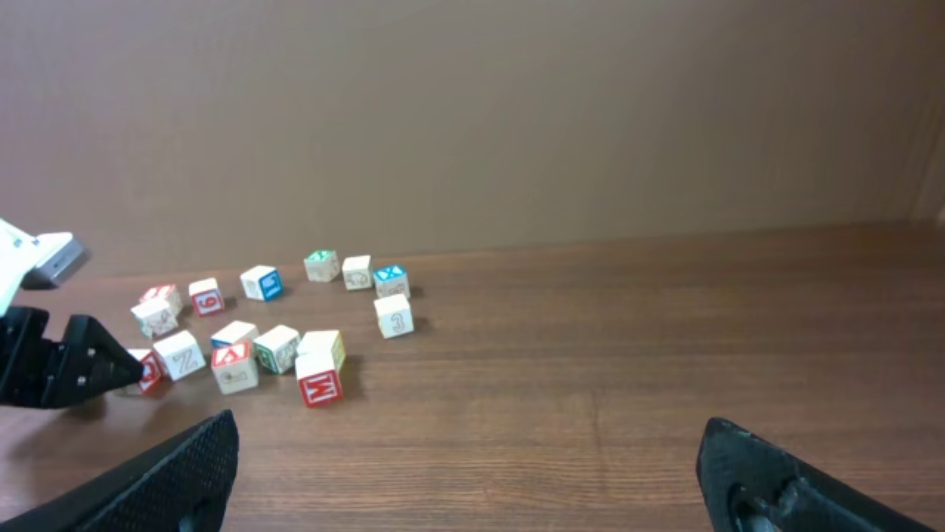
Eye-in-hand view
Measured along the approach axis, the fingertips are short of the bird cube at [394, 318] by 32 centimetres.
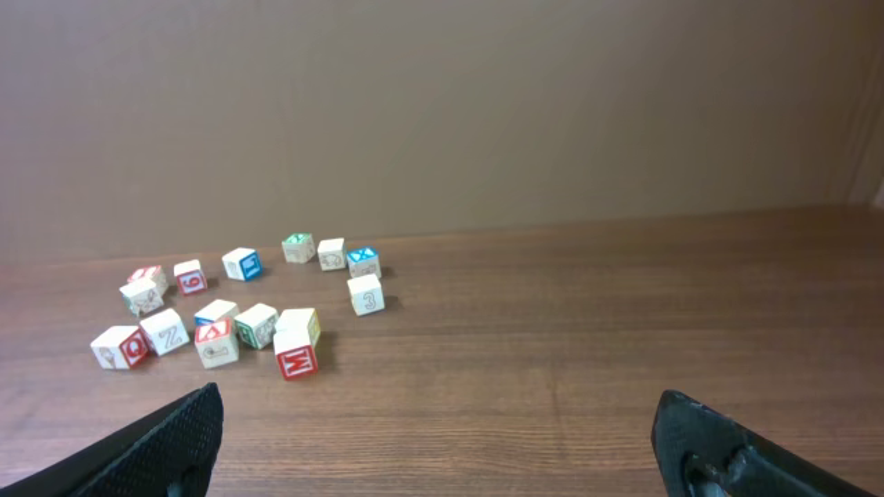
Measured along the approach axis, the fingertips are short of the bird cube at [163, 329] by 28 centimetres.
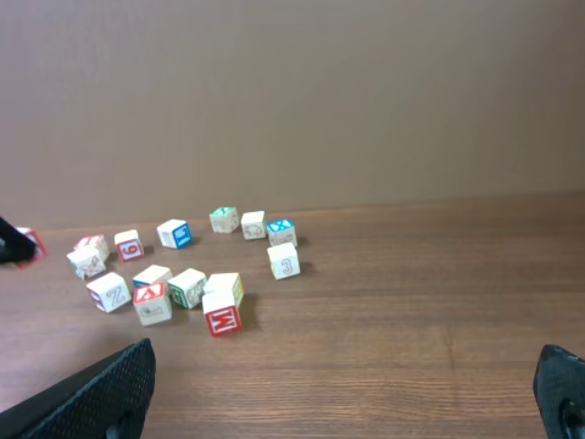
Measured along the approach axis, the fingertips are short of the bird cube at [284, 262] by 32 centimetres.
